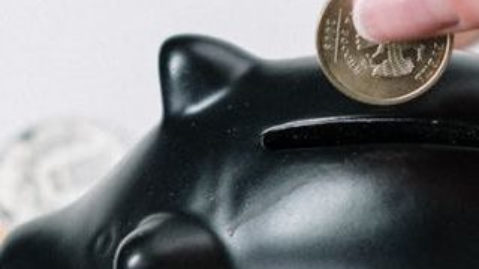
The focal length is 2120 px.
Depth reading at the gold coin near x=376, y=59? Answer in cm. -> around 31.3 centimetres
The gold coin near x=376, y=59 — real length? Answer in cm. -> around 1.9 centimetres
